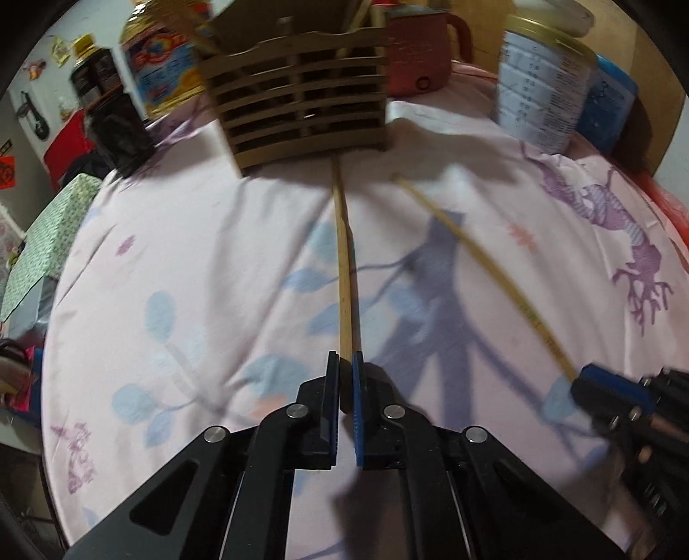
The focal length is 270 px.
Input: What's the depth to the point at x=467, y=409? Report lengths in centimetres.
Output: 11 centimetres
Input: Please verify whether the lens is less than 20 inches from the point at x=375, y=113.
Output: yes
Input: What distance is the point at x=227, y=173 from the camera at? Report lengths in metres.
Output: 0.22 metres
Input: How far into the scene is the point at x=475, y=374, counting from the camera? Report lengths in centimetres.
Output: 12 centimetres
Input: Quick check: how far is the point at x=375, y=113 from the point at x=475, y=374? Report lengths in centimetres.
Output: 21 centimetres
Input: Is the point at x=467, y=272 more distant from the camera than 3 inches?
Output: yes
